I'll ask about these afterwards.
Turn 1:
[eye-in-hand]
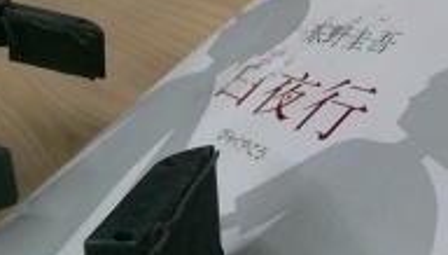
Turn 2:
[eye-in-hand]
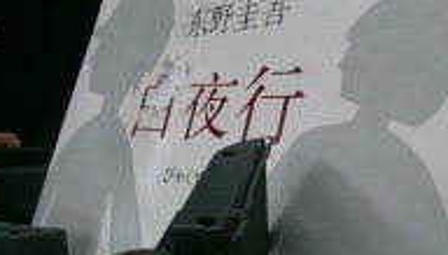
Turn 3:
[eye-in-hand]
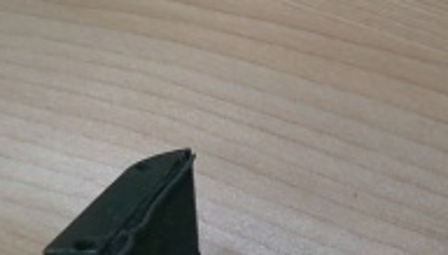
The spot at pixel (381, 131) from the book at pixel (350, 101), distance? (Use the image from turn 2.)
1 cm.
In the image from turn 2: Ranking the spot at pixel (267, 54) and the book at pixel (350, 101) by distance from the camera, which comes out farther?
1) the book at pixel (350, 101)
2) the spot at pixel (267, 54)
2
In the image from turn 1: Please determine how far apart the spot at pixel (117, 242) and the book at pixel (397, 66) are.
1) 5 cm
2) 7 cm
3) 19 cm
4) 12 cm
2
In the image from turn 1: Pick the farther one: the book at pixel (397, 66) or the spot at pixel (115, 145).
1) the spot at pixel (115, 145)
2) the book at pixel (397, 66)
1
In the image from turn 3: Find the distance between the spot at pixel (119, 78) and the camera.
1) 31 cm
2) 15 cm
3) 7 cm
2
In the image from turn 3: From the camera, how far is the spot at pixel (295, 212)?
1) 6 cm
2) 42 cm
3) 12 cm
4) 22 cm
3
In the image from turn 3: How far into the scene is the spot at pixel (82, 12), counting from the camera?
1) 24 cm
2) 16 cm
2
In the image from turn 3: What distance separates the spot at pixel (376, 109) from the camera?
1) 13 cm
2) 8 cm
1
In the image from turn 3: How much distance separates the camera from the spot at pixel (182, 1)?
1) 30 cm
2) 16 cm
2
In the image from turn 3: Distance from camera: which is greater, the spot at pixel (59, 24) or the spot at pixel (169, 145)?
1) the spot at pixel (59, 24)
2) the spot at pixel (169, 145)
1
